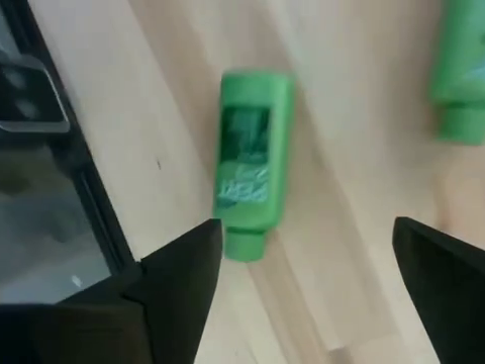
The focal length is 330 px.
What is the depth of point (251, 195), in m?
0.17
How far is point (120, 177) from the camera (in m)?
0.21
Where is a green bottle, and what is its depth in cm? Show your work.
Location: (258, 91)
Edge pixels: (247, 261), (258, 70)
Apparent size = sqrt((258 - 247)^2 + (261 - 70)^2) = 191 px
True size ≈ 10.0 cm
Depth = focal length * true size / apparent size = 330 * 10.0 / 191 = 17.3 cm
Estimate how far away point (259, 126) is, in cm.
16.6
